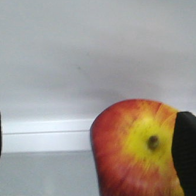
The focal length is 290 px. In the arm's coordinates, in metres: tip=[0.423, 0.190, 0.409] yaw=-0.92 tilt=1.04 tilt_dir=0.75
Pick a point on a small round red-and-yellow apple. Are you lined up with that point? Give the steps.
Small round red-and-yellow apple: pixel (137, 153)
Going straight down, the gripper lands at: (106, 175)
Gap right in the image ≈ 0.019 m
Gap up in the image ≈ 0.010 m
Image right, in the arm's axes = (cos(yaw), sin(yaw)) = (cos(-0.92), sin(-0.92)) = (0.606, -0.796)
Image up, in the arm's axes = (-sin(yaw), cos(yaw)) = (0.796, 0.606)
Move = gap right * image right + gap up * image up = 0.019 * (0.606, -0.796) + 0.010 * (0.796, 0.606) = (0.019, -0.009) m
New position = tip + move = (0.423, 0.190) + (0.019, -0.009) = (0.442, 0.181) m
Distance to move = sqrt(0.019^2 + (-0.009)^2) = 0.021 m
Lined up (within 0.02 m)? 0.021 >= 0.02, so no
